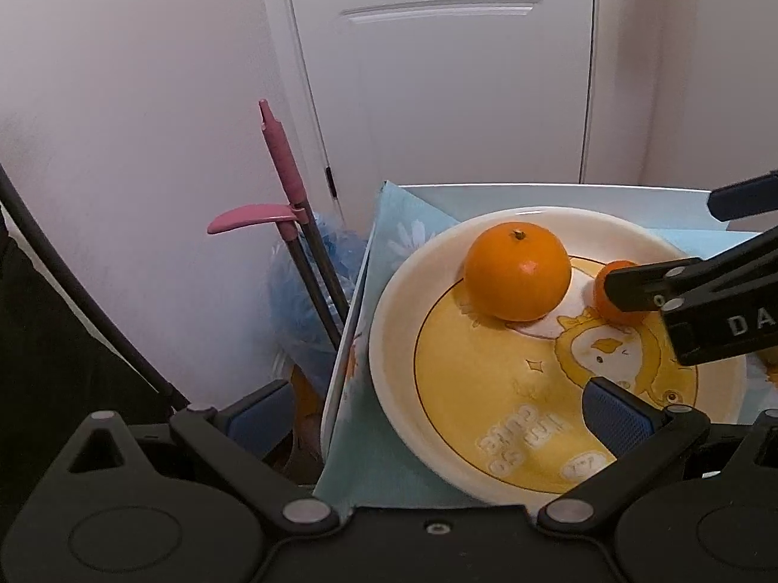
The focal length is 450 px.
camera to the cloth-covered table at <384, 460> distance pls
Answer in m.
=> 0.201 meters.
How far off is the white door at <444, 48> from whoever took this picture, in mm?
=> 1021 millimeters.
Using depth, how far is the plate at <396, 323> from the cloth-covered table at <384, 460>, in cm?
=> 7.4 centimeters.
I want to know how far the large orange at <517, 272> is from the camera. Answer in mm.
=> 231 millimeters.
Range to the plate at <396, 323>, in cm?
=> 23.9 centimeters.
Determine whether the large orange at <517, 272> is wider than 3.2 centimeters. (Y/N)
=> Y.
